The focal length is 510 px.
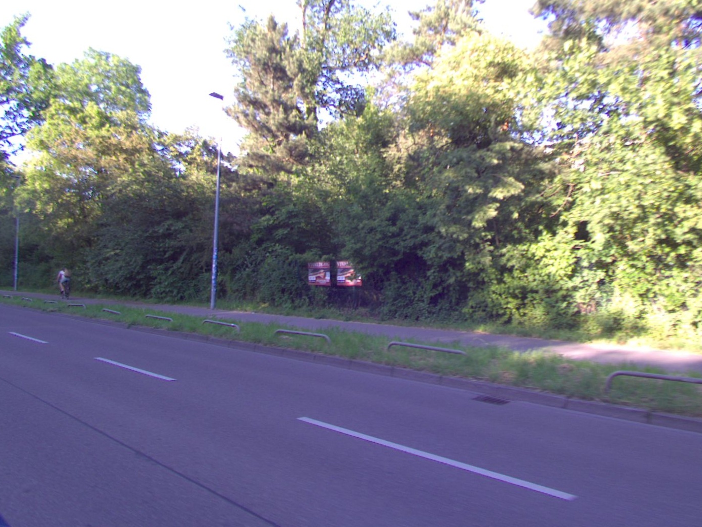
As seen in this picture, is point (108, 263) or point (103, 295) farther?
point (103, 295)

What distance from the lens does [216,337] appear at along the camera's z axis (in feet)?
41.9

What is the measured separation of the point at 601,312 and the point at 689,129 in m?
4.36

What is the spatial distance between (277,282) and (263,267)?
1231 millimetres

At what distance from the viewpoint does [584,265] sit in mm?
13112

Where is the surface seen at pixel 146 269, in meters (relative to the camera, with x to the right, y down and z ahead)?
(-9.36, 0.27, 23.75)

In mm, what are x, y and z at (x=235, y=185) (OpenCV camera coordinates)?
(-4783, -3162, 21242)

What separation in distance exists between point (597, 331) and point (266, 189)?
16.1 m

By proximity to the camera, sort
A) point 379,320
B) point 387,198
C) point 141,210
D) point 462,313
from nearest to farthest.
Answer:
1. point 462,313
2. point 379,320
3. point 387,198
4. point 141,210

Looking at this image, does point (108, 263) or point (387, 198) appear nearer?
point (387, 198)

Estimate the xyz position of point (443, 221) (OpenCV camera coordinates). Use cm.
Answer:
(241, -107, 1300)

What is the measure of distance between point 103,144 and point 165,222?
980 cm

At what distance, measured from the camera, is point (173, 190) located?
23909 millimetres

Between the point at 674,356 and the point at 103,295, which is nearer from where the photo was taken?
the point at 674,356

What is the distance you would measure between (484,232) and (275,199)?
9320 mm

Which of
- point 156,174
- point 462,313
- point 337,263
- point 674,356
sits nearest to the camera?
point 674,356

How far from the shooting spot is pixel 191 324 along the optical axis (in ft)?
47.8

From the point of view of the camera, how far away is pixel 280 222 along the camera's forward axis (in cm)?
2026

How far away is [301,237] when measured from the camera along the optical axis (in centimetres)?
2019

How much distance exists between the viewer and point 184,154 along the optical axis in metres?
36.4

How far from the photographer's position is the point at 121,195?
2625cm

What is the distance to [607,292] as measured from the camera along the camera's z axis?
12.4 m

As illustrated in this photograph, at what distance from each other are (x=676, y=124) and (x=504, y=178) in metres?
3.72
